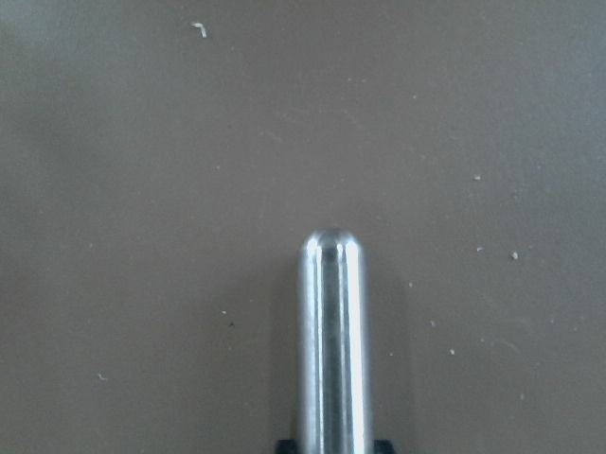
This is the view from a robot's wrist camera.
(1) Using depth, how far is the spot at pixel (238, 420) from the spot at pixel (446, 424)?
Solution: 3 in
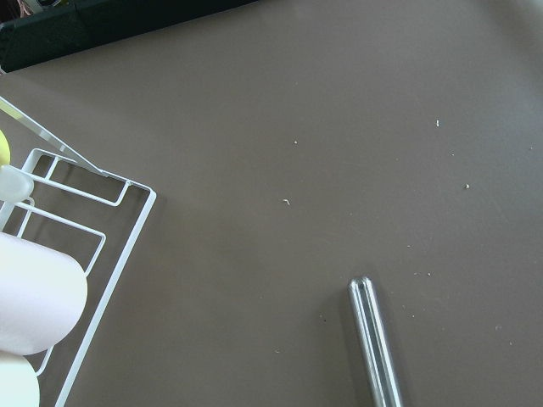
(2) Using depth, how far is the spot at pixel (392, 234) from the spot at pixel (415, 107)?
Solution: 5 in
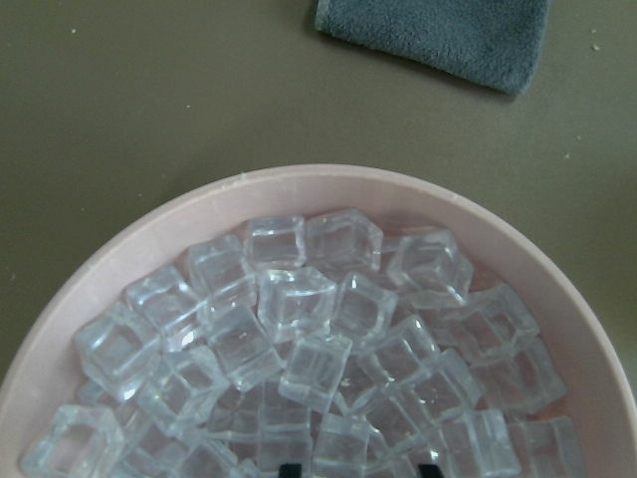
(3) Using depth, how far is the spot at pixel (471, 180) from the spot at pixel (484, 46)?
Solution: 3 in
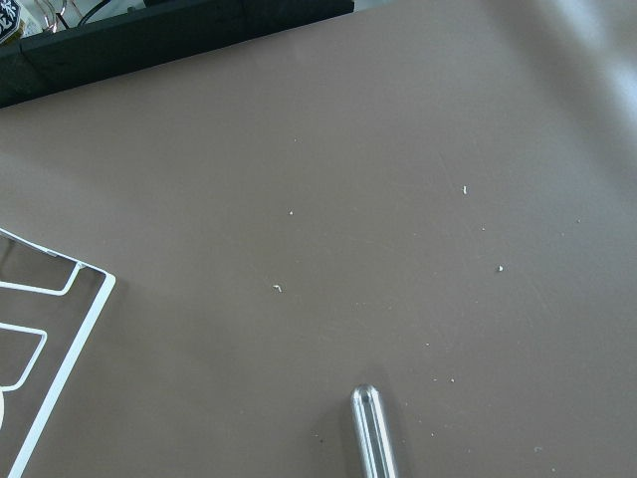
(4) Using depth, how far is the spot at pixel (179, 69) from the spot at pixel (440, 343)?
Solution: 13 in
